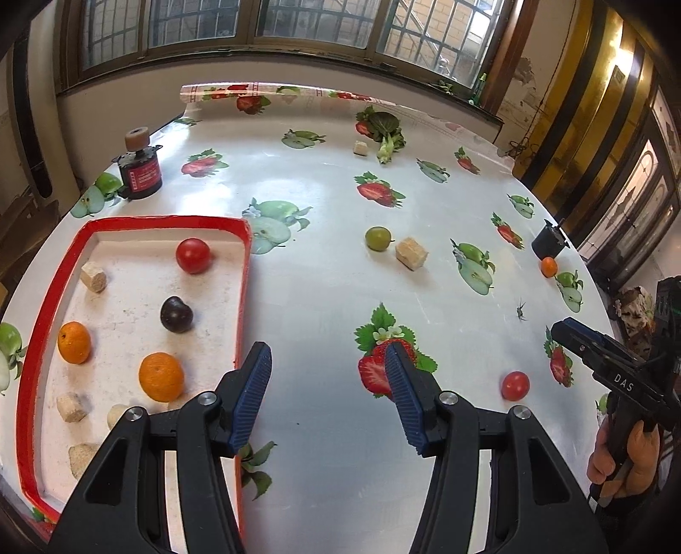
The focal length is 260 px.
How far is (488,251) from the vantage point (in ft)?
1.113

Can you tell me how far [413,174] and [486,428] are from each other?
0.449 m

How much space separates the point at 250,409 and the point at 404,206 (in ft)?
1.116

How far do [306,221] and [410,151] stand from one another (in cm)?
36.6

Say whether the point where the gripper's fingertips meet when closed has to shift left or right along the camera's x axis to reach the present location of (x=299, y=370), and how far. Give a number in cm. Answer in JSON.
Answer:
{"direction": "left", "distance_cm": 2.1}

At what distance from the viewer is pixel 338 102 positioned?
0.471 meters

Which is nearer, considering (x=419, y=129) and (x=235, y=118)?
(x=235, y=118)

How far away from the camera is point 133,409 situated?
6.3 centimetres

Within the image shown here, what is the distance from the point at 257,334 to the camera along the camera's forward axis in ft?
0.662

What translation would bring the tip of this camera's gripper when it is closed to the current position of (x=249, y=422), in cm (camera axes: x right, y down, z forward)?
(-2.7, 1.5, -5.1)

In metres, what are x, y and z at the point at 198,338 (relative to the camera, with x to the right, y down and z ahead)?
(-0.101, 0.046, 0.186)

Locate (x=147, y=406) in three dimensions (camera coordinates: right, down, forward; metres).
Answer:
(-0.132, 0.093, 0.143)

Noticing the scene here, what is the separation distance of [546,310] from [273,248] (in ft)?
1.297

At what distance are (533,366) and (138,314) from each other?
419 mm

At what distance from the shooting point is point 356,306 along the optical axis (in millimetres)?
236

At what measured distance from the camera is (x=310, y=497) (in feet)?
0.433

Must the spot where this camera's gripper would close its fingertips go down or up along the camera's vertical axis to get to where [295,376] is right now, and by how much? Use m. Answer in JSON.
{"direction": "down", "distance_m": 0.038}

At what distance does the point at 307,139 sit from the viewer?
0.438m

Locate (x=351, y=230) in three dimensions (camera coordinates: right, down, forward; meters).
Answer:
(0.029, -0.056, 0.298)

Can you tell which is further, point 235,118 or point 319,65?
point 319,65

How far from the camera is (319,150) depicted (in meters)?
0.415

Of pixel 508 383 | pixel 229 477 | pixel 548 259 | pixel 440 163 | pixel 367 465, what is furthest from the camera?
pixel 440 163

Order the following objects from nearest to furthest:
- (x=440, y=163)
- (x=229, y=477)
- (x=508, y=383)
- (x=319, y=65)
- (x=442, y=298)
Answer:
(x=229, y=477)
(x=508, y=383)
(x=442, y=298)
(x=440, y=163)
(x=319, y=65)

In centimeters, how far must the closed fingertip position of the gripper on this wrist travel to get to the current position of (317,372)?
7.2

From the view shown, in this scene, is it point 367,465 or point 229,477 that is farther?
point 367,465

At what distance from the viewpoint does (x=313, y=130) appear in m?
0.473

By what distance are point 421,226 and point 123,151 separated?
182.7 centimetres
